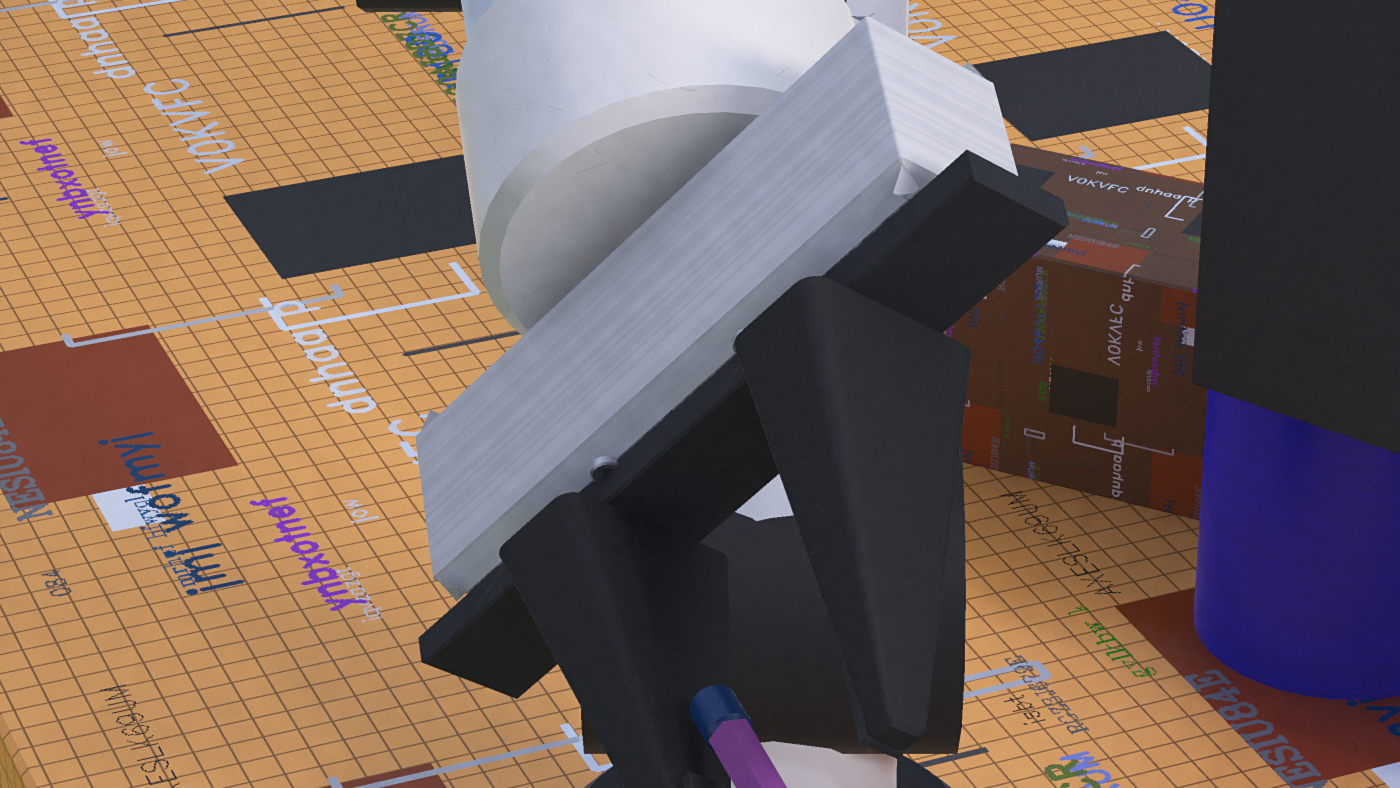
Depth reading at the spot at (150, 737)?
It's about 107.4 cm away.

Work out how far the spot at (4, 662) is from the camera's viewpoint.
Roughly 110.7 cm from the viewpoint.

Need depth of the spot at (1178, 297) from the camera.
Approximately 114.2 cm.

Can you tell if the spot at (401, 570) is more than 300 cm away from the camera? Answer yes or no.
no

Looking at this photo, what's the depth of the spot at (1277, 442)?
Depth: 106.0 cm.

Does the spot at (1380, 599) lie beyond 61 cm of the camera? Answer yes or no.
yes

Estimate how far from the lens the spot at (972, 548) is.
115.9 cm from the camera.

